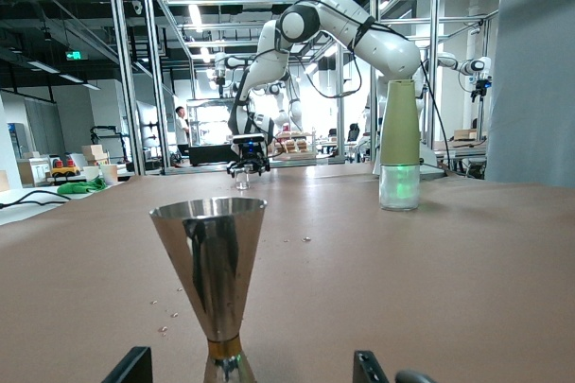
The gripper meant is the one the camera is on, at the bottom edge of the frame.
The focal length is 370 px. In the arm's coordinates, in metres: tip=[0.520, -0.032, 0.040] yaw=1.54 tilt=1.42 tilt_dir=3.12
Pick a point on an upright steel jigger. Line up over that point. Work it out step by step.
Upright steel jigger: at (217, 322)
Where the gripper would land: (252, 369)
Error right in the image: about -0.012 m
Error up in the image: about -0.002 m
Image right, in the arm's axes = (cos(yaw), sin(yaw)) = (cos(1.54), sin(1.54)) = (0.031, 1.000)
Image up, in the arm's axes = (-sin(yaw), cos(yaw)) = (-1.000, 0.031)
Move = error right * image right + error up * image up = -0.012 * (0.031, 1.000) + (-0.002) * (-1.000, 0.031) = (0.002, -0.012) m
Goal = tip + move = (0.520, -0.032) + (0.002, -0.012) = (0.522, -0.044) m
Length of the move = sqrt(0.002^2 + (-0.012)^2) = 0.012 m
Lined up to begin with (within 0.02 m)? 0.012 < 0.02, so yes
